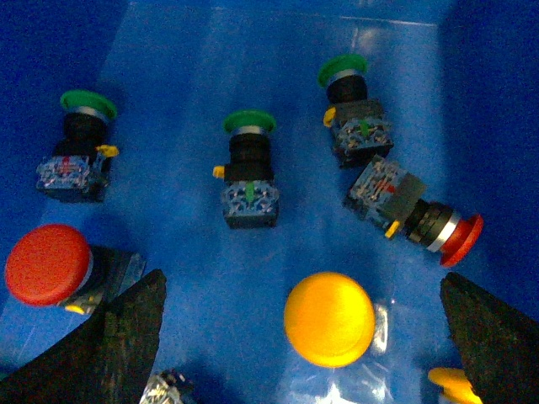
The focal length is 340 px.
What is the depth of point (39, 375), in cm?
6.1
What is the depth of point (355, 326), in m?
0.142
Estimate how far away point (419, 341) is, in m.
0.200
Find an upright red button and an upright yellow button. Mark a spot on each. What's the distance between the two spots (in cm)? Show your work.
Upright red button: pixel (46, 264), depth ≈ 15.7 cm
Upright yellow button: pixel (328, 318), depth ≈ 14.3 cm
Difference across the image ≈ 13.2 cm
Depth difference = 15.7 - 14.3 = 1.4 cm
Straight-line distance = √(difference across the image² + depth difference²) = √(13.2² + 1.4²) = 13.3 cm
